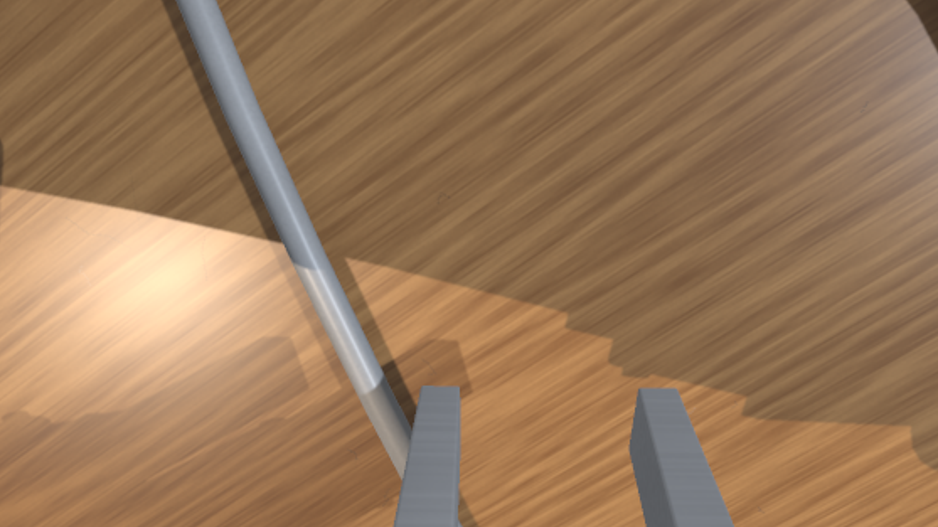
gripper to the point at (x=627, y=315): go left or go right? right
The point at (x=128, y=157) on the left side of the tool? yes
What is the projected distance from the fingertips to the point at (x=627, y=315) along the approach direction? 3.9 centimetres
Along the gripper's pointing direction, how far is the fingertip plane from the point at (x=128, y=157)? 5.4 centimetres
